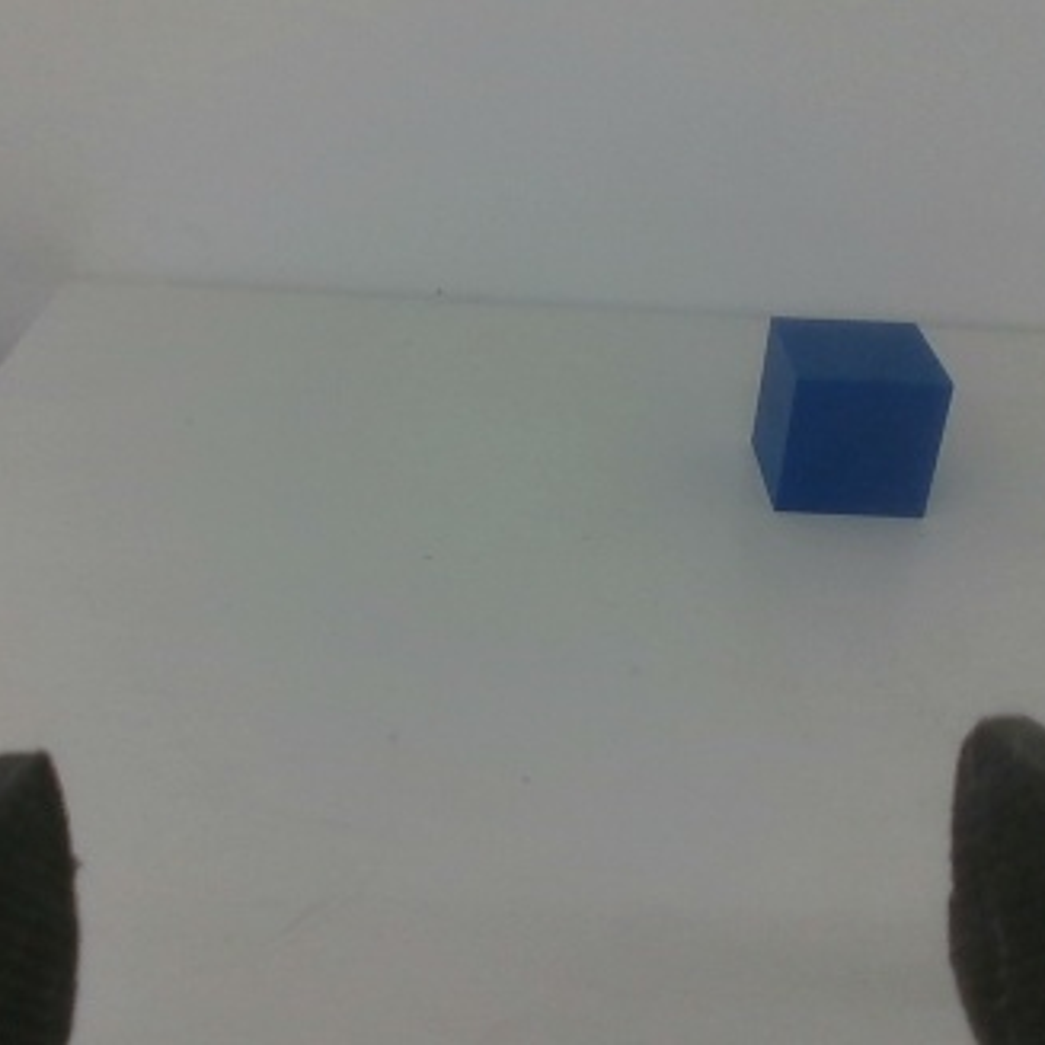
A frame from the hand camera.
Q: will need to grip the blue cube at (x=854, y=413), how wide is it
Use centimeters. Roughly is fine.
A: Close to 6 centimeters.
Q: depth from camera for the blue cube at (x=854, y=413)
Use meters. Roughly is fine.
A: Roughly 0.47 meters from the viewpoint.
